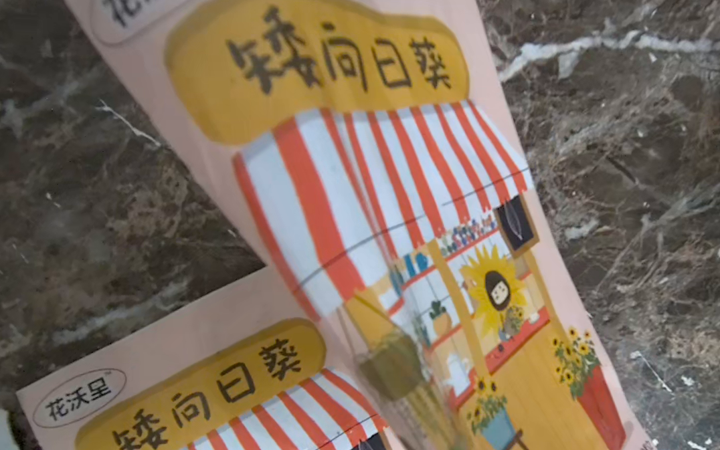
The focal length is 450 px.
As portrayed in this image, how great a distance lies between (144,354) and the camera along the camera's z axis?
0.589ft

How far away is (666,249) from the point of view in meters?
0.175

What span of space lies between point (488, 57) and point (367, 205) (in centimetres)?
12.0

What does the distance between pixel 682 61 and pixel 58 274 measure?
26.6 cm

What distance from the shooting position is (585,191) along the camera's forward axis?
0.181m

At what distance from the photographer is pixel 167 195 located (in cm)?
19.0

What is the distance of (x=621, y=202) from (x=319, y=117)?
0.477 ft

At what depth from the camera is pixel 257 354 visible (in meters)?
0.175

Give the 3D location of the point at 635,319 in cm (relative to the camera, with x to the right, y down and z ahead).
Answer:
(11.8, 3.7, 17.0)

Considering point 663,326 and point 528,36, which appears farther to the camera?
point 528,36

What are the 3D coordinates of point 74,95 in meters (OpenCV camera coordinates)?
(-0.100, -0.042, 0.198)

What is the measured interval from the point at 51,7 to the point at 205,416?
0.151 meters

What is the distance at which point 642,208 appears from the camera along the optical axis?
0.584 ft

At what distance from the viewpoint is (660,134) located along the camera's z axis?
18.3 centimetres

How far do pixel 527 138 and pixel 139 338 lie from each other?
0.545 feet

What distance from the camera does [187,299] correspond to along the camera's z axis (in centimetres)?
18.4

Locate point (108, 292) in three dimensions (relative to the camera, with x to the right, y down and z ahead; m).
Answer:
(-0.088, 0.025, 0.185)

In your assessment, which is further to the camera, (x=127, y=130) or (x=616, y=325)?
(x=127, y=130)

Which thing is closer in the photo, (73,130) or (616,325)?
(616,325)

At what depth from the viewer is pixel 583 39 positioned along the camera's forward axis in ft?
0.631

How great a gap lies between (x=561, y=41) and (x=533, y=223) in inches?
3.21
